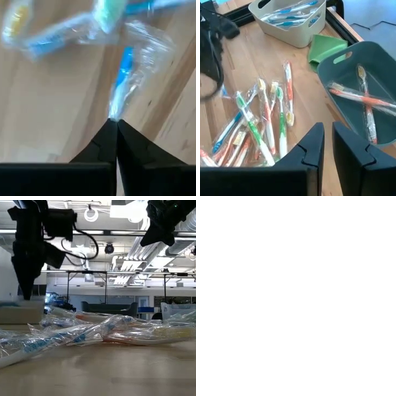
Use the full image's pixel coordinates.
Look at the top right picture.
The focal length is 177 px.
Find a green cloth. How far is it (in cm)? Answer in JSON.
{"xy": [323, 49], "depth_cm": 46.4}
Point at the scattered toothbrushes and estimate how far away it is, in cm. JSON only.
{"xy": [255, 129], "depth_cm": 36.8}
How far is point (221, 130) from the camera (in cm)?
40.0
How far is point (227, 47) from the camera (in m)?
0.539
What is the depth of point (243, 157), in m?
0.358
